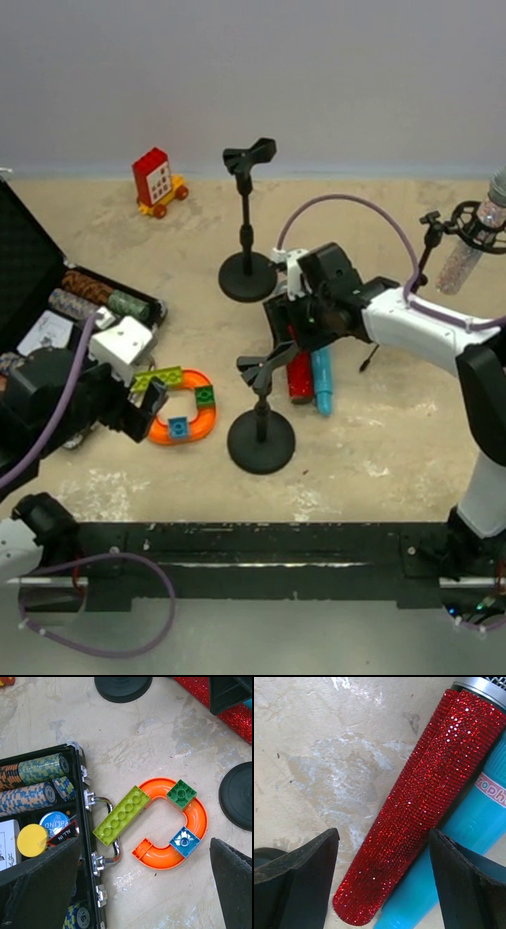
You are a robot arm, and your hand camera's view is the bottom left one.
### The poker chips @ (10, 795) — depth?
Roughly 13.3 in.

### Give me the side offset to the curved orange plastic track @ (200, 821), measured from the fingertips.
My estimate is 2.8 in right.

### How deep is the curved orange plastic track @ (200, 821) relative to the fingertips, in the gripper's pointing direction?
4.9 in from the fingertips.

